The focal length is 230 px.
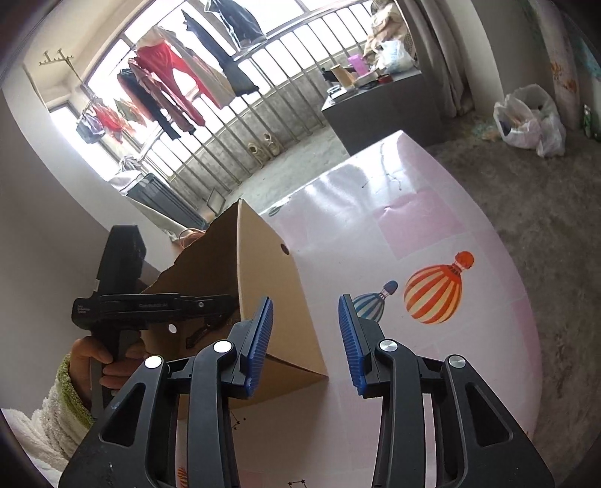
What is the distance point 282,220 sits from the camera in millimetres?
402

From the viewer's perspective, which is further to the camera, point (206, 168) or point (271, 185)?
point (206, 168)

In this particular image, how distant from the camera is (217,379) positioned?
2.29 inches

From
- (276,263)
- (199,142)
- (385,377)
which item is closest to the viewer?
(385,377)

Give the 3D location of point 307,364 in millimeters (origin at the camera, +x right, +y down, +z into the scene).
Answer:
(0, 96, 173)

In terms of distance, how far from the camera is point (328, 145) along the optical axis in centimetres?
153.6

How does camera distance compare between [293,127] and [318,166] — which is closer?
[318,166]

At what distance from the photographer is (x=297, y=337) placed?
7.49 inches

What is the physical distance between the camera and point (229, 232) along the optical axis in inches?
11.49

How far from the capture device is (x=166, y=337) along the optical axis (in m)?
0.327

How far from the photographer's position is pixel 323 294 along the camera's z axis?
0.259m

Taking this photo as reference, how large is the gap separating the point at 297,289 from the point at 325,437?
164mm

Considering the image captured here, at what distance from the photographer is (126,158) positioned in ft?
5.094

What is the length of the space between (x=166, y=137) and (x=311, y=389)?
7.224ft

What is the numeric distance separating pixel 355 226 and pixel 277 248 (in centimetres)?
10.3

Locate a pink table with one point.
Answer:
(431, 225)

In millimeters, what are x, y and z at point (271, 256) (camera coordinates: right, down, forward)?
(-40, 10, 250)

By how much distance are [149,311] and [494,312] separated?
295 mm
